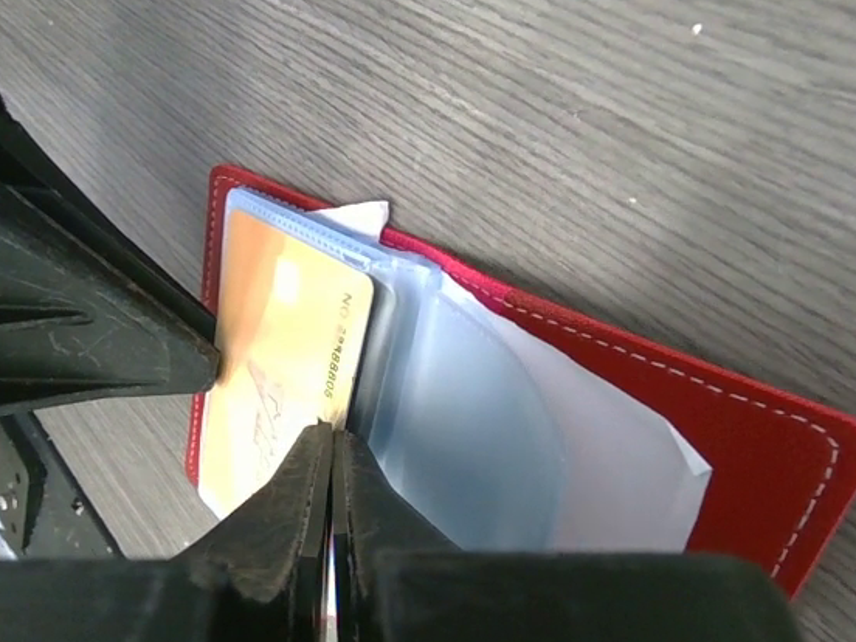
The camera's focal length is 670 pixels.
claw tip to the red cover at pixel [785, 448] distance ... 3.4 inches.
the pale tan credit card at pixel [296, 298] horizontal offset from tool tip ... Left: 0.3 inches.
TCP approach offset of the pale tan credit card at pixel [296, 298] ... 1.2 inches.
